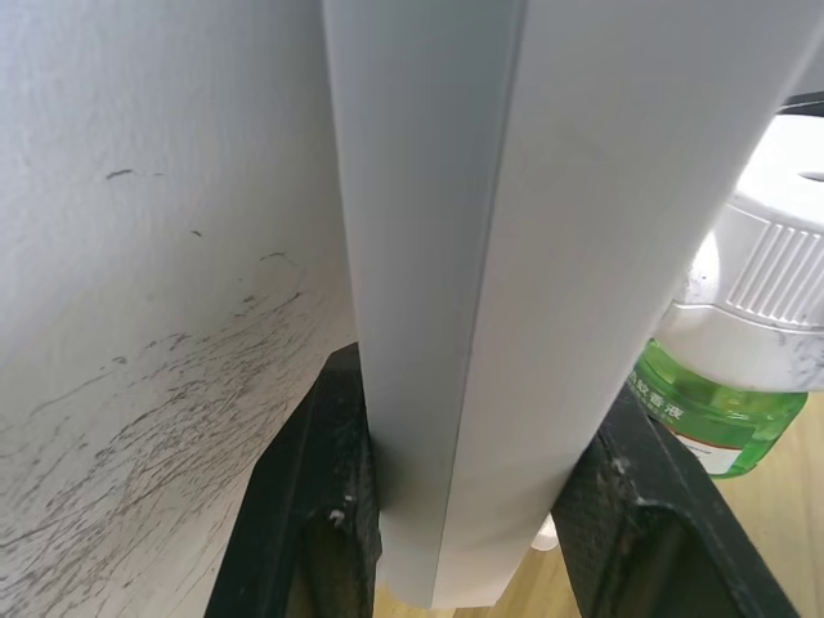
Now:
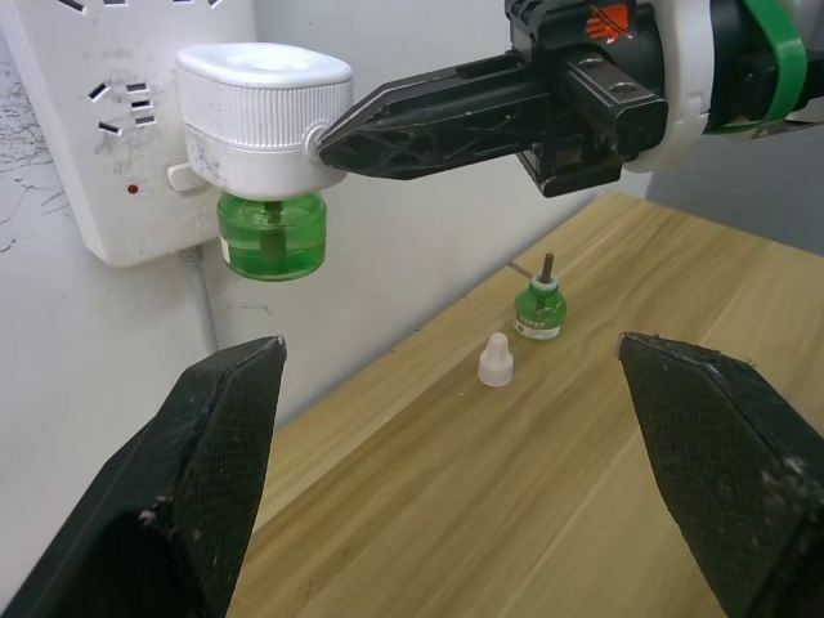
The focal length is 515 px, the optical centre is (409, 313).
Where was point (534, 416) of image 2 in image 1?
hidden
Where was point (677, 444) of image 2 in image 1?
on the gripper
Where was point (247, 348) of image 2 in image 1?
on the gripper
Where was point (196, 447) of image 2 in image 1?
on the gripper
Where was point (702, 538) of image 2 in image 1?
on the gripper
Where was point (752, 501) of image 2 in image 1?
on the gripper
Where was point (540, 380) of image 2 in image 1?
hidden
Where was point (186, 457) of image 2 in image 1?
on the gripper
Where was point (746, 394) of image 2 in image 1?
on the gripper
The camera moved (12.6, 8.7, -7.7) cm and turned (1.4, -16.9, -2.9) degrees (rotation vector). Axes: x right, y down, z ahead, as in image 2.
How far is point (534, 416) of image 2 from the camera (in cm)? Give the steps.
In image 1: hidden, so can't triangulate
Depth by eye ≈ 38.1 cm
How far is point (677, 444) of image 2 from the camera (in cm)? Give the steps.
In image 1: it moves with the camera, so can't triangulate
Depth by eye ≈ 8.1 cm
